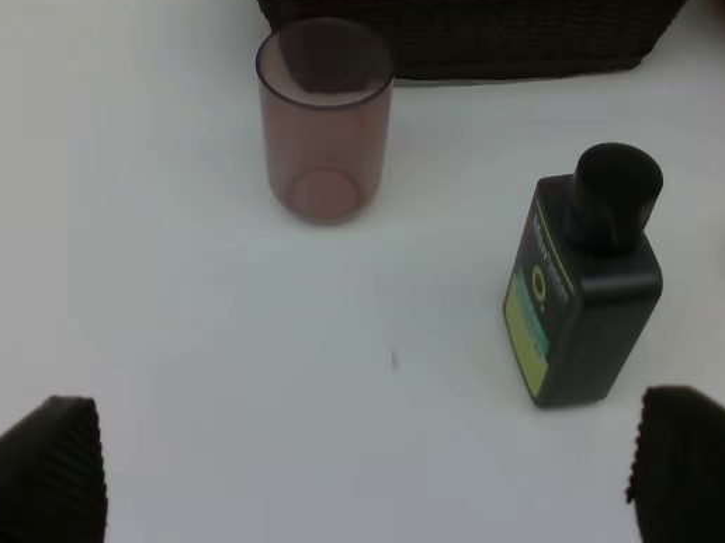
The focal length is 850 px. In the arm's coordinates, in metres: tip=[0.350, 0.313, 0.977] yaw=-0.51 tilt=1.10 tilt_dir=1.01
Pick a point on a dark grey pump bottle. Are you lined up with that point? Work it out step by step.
Dark grey pump bottle: at (585, 291)
Where the gripper would land if lowered straight down: below the picture
Gap right in the picture ≈ 0.107 m
Gap up in the picture ≈ 0.132 m
Picture right, in the arm's axes = (cos(yaw), sin(yaw)) = (cos(-0.51), sin(-0.51)) = (0.873, -0.488)
Picture up, in the arm's axes = (-sin(yaw), cos(yaw)) = (0.488, 0.873)
Move = gap right * picture right + gap up * picture up = 0.107 * (0.873, -0.488) + 0.132 * (0.488, 0.873) = (0.158, 0.063) m
Target = tip + move = (0.350, 0.313) + (0.158, 0.063) = (0.508, 0.376) m
Distance to move = sqrt(0.158^2 + 0.063^2) = 0.170 m
Lined up (within 0.02 m)? 0.170 >= 0.02, so no
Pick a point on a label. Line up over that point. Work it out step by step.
Label: at (534, 314)
Where the gripper would land if lowered straight down: below the picture
Gap right in the picture ≈ 0.105 m
Gap up in the picture ≈ 0.154 m
Picture right, in the arm's axes = (cos(yaw), sin(yaw)) = (cos(-0.51), sin(-0.51)) = (0.873, -0.488)
Picture up, in the arm's axes = (-sin(yaw), cos(yaw)) = (0.488, 0.873)
Move = gap right * picture right + gap up * picture up = 0.105 * (0.873, -0.488) + 0.154 * (0.488, 0.873) = (0.167, 0.083) m
Target = tip + move = (0.350, 0.313) + (0.167, 0.083) = (0.517, 0.396) m
Distance to move = sqrt(0.167^2 + 0.083^2) = 0.186 m
Lined up before moving (within 0.02 m)? 0.186 >= 0.02, so no
